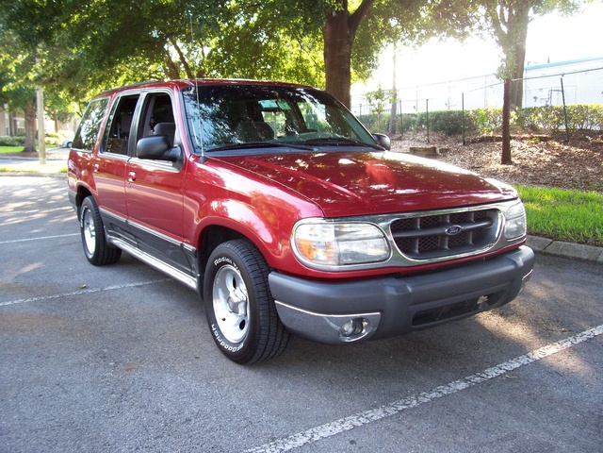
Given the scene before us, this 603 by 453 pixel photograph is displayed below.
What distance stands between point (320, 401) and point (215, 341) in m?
0.98

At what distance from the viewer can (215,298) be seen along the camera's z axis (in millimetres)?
3695

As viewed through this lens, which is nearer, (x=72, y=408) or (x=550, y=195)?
(x=72, y=408)

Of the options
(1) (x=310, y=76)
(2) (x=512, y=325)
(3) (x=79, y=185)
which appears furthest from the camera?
(1) (x=310, y=76)

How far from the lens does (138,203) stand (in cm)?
465

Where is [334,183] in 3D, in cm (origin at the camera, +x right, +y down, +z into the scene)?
(20, -26, 316)

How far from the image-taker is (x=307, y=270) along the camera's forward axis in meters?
2.90

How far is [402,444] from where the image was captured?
2.63 metres

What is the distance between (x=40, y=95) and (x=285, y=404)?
24186mm

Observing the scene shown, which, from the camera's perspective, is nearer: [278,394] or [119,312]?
[278,394]

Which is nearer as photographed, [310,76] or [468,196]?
[468,196]

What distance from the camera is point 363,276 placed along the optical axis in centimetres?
292

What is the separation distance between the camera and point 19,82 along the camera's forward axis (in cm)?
2169

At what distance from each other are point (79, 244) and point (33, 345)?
147 inches

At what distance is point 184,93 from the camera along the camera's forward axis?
14.0 ft

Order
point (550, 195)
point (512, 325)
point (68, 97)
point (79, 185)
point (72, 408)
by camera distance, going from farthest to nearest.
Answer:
point (68, 97) > point (550, 195) > point (79, 185) > point (512, 325) > point (72, 408)

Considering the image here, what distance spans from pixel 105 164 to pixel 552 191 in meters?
7.30

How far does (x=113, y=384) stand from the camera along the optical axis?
3283 mm

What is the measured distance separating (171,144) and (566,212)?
17.8ft

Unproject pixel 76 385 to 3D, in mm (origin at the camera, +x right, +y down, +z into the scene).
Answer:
(-1401, 990, 3271)

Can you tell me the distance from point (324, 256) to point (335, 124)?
2226mm

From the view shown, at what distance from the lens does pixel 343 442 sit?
266 cm

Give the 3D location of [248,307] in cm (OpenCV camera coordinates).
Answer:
(-34, 51, 330)
